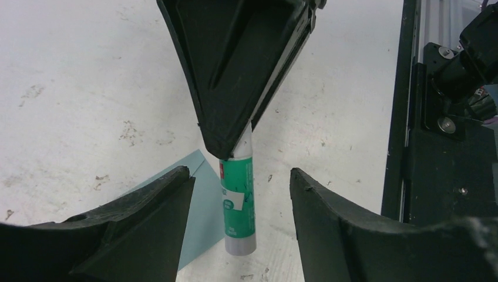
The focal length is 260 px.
how far from the green label at (235, 170) are the gripper tips right now
Answer in millimeters. Leave out the unit. -> 13
